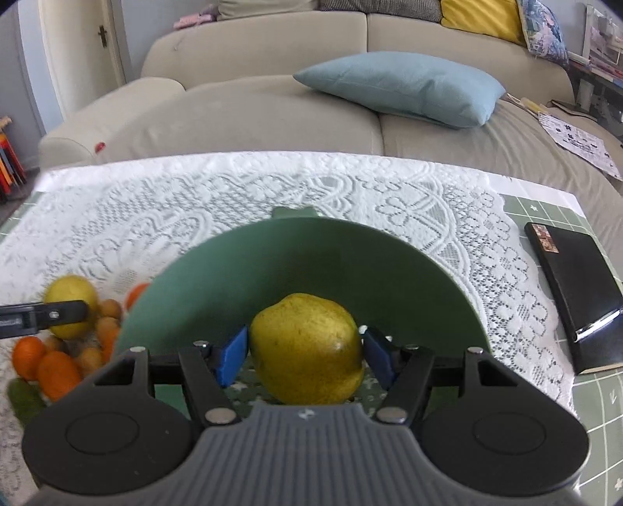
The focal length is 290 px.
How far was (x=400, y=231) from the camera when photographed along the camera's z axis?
0.30 meters

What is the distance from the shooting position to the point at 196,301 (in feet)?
0.61

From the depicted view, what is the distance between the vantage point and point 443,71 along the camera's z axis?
0.46 m

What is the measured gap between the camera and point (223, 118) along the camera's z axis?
0.57 metres

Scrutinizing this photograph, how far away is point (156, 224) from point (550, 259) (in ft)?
1.57

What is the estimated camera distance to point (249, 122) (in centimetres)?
54.3

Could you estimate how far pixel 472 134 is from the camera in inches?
19.35

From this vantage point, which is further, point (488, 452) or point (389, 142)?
point (389, 142)

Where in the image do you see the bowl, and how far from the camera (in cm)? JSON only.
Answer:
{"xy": [304, 253], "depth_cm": 19.9}

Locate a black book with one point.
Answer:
(572, 292)

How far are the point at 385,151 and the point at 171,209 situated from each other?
0.39 m

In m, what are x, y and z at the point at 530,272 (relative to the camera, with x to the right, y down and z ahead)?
(0.248, 0.012, 0.255)

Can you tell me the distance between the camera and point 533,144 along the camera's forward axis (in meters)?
0.49

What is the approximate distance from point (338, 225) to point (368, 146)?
37.5cm

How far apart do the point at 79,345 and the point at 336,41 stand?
1156 millimetres

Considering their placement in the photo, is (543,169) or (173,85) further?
(173,85)

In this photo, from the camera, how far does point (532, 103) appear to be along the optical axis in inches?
26.77

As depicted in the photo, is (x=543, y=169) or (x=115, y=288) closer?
(x=115, y=288)

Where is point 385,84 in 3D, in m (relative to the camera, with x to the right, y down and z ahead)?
(0.162, -0.368, 0.507)
